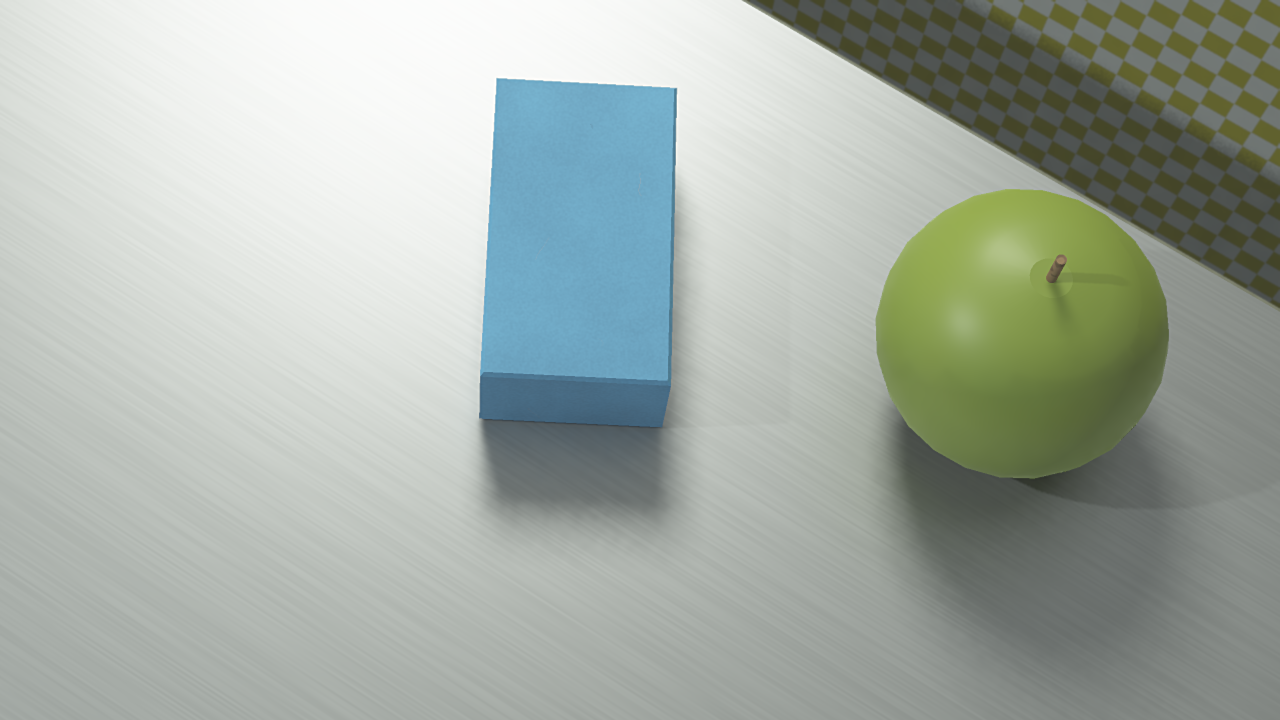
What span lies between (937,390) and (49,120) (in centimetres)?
23.9

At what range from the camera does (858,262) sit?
2.006ft

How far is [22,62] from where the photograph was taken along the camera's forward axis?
61.7cm

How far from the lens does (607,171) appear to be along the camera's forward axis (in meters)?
0.58

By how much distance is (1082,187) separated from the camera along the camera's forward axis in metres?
1.14

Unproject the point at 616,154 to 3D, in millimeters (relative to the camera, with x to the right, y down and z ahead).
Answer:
(-6, -51, 586)

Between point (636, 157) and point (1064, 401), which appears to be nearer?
point (1064, 401)

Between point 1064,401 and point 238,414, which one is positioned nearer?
point 1064,401

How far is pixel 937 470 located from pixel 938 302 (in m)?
0.06

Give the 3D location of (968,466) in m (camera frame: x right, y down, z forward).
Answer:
(0.078, 0.025, 0.567)

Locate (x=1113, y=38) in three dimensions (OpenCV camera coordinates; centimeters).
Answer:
(20.5, -13.9, 102.9)

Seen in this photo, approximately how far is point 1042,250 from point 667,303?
9.0 cm

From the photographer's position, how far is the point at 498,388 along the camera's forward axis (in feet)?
1.86

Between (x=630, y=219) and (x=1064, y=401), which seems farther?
(x=630, y=219)

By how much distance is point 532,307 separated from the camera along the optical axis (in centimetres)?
56.8

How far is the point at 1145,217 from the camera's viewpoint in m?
1.13

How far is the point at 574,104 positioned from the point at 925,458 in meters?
0.12

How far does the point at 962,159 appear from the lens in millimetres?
625

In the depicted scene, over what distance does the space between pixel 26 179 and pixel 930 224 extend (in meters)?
0.23

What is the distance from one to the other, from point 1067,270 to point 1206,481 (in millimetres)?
85

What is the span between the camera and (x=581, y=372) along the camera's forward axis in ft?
1.85
